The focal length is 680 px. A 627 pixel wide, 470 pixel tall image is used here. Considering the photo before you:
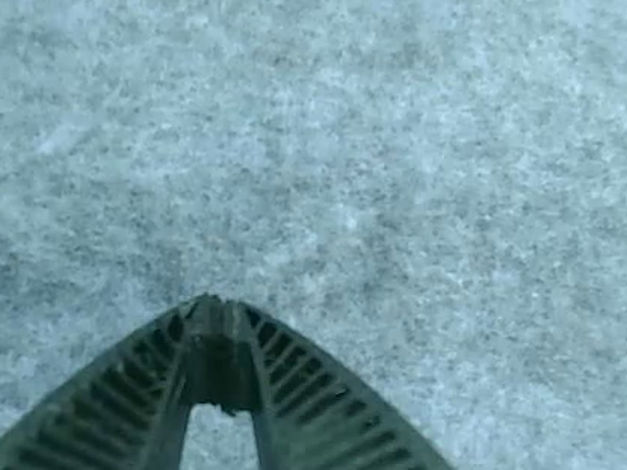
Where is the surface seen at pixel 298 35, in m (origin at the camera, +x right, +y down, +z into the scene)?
(-0.004, -0.047, 0.159)

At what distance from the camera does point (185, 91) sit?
0.150 m

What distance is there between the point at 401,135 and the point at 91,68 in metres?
0.073

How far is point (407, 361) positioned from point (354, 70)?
0.224 feet

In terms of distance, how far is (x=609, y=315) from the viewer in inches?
6.62

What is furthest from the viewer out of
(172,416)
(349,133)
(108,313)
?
(349,133)

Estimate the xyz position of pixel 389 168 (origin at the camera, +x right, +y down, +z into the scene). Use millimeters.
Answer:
(18, -16, 160)

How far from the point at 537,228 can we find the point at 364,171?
0.145 feet

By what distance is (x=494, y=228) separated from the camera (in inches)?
6.47

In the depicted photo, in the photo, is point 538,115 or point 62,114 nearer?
point 62,114

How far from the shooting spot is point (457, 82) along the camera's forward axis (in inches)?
6.63

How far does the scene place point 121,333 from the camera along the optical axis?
0.453 ft

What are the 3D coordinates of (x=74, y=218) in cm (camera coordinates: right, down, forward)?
(-5.0, -0.3, 13.9)

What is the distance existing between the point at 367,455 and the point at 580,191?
10.8 cm

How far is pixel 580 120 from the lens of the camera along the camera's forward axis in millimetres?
176

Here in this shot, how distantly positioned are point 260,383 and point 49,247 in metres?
0.061

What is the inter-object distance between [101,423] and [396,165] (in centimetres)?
9.3

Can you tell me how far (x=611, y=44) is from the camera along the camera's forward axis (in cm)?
18.3

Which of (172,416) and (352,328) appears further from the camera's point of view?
(352,328)

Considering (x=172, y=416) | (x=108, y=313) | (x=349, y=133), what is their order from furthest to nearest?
1. (x=349, y=133)
2. (x=108, y=313)
3. (x=172, y=416)

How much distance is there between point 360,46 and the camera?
0.163m

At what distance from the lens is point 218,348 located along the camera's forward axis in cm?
11.4

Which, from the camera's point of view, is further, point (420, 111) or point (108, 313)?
point (420, 111)
